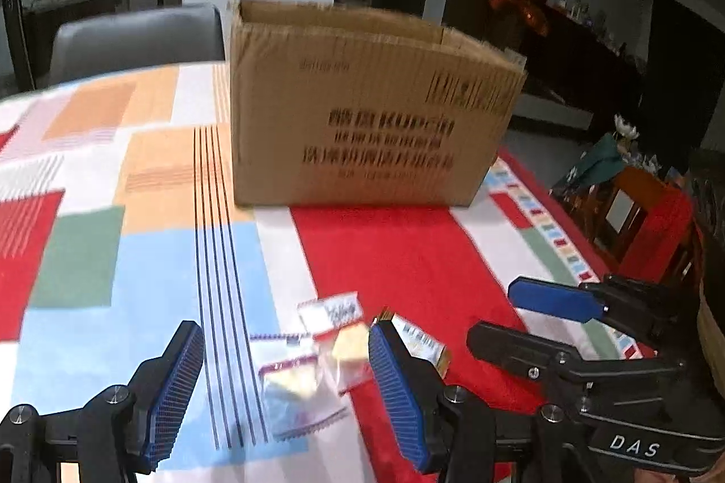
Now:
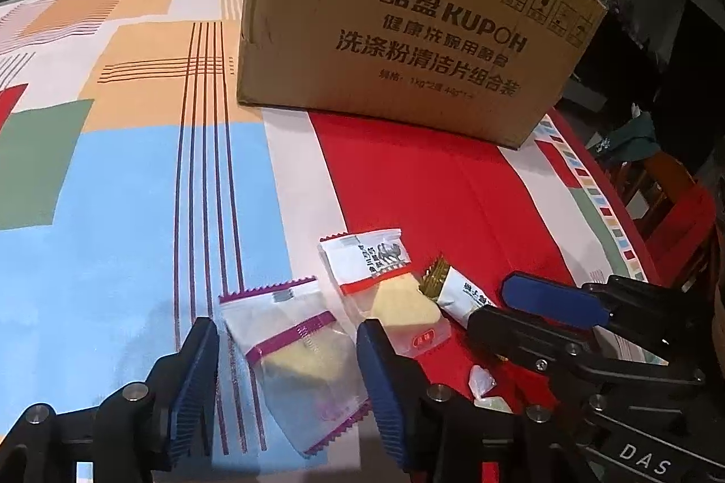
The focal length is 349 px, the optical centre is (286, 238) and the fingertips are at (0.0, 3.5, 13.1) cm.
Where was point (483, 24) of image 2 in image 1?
[414, 121]
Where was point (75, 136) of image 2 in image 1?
[117, 238]
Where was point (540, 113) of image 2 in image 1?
[482, 173]
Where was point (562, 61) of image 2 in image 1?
[490, 130]
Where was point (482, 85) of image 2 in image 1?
[423, 166]
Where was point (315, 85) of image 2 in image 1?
[291, 189]
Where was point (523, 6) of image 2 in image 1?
[445, 98]
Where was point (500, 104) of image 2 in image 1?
[442, 177]
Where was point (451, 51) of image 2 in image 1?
[392, 147]
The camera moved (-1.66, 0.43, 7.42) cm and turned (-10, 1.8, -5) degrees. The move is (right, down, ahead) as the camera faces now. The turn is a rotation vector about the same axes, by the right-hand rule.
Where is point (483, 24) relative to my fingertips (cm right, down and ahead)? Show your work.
Same point in image 1: (414, 121)
Lens distortion: too large to triangulate
Depth ≈ 15.1 cm
Right of the camera ≈ 11.5 cm
Down from the camera ≈ -12.5 cm
Offset = (right, down, depth) − fingertips = (11.5, -12.5, 15.1) − (0.0, 3.5, 13.1) = (11.5, -16.0, 2.0) cm
Between the fingers? no
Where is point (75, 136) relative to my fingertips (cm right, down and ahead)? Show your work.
Same point in image 1: (117, 238)
Lens distortion: too large to triangulate
Depth ≈ 17.5 cm
Right of the camera ≈ -12.7 cm
Down from the camera ≈ -6.1 cm
Offset = (right, down, depth) − fingertips = (-12.7, -6.1, 17.5) − (0.0, 3.5, 13.1) = (-12.7, -9.6, 4.4) cm
Between the fingers? no
